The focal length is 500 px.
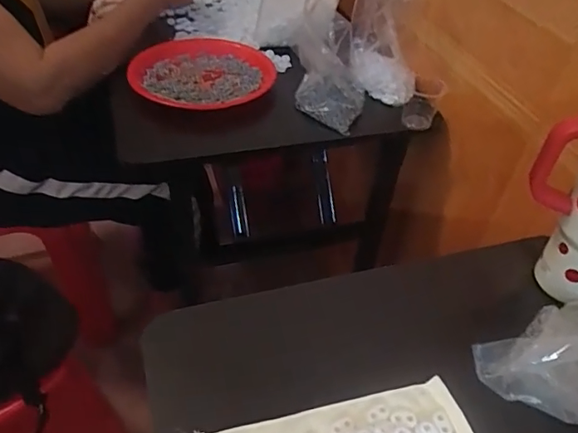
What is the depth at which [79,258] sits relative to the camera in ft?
4.124

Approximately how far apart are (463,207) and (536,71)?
25.4 centimetres

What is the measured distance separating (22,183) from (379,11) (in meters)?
0.698

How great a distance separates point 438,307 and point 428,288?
2.5 cm

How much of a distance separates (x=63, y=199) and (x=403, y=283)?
2.352 ft

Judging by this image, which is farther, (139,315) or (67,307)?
(139,315)

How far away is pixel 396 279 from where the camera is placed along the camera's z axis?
0.545m

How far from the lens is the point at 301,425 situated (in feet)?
1.368

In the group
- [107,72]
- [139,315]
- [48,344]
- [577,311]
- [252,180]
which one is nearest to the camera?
[577,311]

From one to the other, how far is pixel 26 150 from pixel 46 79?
14.7 centimetres

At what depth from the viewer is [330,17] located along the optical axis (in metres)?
0.825

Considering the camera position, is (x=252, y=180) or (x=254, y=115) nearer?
(x=254, y=115)

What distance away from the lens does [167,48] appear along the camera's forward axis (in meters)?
0.917

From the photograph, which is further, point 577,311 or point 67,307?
point 67,307

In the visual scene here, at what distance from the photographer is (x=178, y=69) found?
89.0 cm

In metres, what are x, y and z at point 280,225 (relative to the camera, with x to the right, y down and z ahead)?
(-0.018, 0.018, 1.044)

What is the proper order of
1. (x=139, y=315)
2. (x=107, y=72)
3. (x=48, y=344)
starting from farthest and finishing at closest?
(x=139, y=315), (x=107, y=72), (x=48, y=344)

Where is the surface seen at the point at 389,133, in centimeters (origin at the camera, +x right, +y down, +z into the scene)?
(16.1, -13.4, 81.2)

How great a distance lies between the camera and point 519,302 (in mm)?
560

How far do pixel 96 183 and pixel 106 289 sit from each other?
453 mm

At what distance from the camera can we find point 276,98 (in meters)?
0.828

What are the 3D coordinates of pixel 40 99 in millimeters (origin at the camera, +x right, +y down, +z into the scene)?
(-417, -197, 845)

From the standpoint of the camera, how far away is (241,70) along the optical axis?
894 mm
